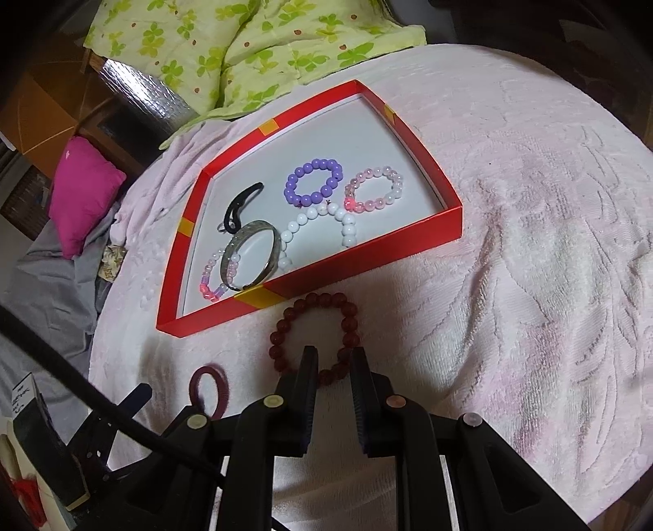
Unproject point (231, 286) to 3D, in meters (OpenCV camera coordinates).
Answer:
(-0.086, -0.001, 0.205)

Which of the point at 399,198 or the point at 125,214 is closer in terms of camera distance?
the point at 399,198

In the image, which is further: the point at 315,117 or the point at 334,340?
the point at 315,117

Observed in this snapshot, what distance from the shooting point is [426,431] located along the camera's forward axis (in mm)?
62

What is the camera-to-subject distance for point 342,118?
0.251 metres

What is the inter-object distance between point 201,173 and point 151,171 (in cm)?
36.0

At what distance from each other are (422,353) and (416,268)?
0.166 feet

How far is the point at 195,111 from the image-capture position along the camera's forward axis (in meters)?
0.638

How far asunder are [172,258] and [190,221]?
6.5cm

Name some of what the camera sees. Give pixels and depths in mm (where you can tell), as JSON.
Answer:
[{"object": "silver bangle", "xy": [251, 255]}, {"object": "white bead bracelet", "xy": [323, 225]}, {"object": "pink towel", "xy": [531, 245], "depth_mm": 116}, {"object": "red tray", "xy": [408, 241], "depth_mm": 137}, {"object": "dark red bead bracelet", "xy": [314, 337]}]

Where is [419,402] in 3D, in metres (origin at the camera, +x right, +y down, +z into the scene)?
(0.045, 0.058, 0.113)

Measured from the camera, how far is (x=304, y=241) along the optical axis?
189 millimetres

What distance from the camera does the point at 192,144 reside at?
1.443 feet

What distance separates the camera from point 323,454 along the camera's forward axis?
123 mm

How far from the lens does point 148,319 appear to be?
279 millimetres

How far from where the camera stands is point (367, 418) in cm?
7.3

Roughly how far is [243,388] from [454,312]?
0.492 ft

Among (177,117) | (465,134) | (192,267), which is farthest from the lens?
(177,117)
